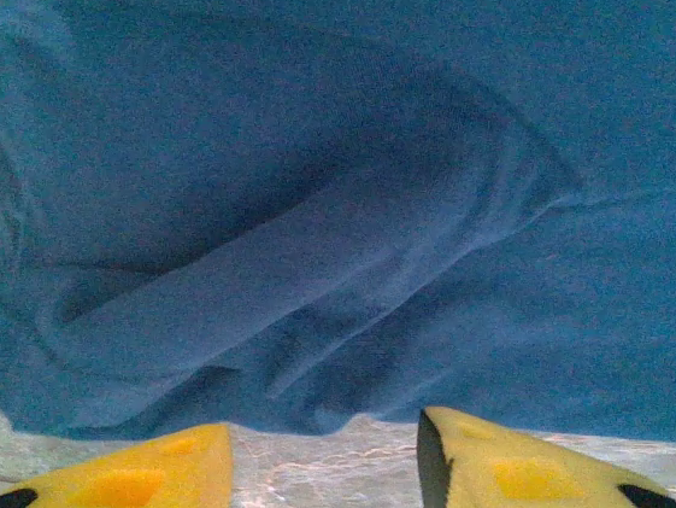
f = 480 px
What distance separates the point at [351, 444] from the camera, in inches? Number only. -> 8.5
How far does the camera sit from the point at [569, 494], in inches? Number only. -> 2.6
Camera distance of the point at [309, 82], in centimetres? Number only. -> 15.1
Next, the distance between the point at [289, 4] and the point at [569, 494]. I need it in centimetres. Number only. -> 13.9
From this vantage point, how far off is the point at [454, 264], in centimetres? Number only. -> 17.3
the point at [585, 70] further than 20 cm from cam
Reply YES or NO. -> NO
